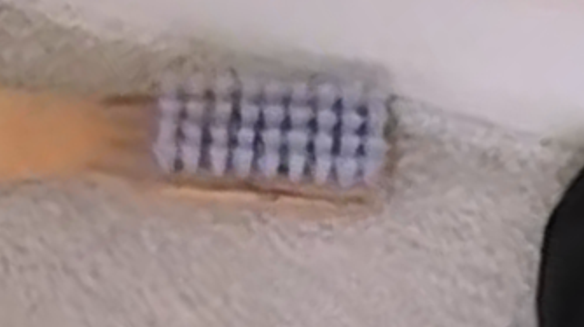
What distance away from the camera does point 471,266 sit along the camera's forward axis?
0.412 m

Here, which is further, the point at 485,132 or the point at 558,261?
the point at 485,132

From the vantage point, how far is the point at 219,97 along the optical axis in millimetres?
400

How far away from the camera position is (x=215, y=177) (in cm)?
41.2

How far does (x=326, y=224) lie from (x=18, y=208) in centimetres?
10.1

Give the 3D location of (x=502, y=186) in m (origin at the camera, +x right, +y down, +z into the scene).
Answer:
(0.069, 0.007, 0.423)

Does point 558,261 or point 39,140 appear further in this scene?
point 39,140

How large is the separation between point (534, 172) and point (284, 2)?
9.8 cm

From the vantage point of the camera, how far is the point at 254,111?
40.3 centimetres

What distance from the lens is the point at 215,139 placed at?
0.396 meters

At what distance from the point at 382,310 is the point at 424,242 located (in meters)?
0.027

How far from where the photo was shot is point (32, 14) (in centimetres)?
45.6

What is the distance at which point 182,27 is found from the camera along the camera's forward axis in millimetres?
444

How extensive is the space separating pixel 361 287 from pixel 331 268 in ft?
0.037

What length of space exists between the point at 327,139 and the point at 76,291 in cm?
9.6

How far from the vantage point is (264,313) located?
40.7 centimetres

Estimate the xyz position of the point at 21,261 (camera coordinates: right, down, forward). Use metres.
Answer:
(-0.087, 0.032, 0.426)

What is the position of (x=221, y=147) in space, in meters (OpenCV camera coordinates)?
(-0.021, -0.005, 0.398)

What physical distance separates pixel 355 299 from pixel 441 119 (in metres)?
0.067

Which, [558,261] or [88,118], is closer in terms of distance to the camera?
[558,261]

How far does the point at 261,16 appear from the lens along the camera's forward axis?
1.395 ft
